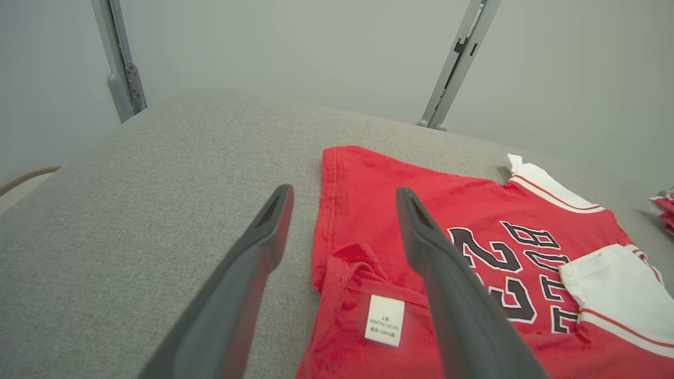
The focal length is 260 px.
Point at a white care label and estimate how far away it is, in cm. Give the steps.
Pixel: (387, 308)
Edge pixels: (368, 317), (401, 323)
Size in the image = √((401 - 368)² + (323 - 317)²) = 34 px
Physical size ≈ 2.5 cm
Depth = focal length × physical size / size in the image = 260 × 2.5 / 34 = 19.1 cm
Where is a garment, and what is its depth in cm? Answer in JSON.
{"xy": [525, 229], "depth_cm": 30.2}
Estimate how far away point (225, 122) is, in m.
0.38
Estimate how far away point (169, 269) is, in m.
0.21
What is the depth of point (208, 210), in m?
0.25
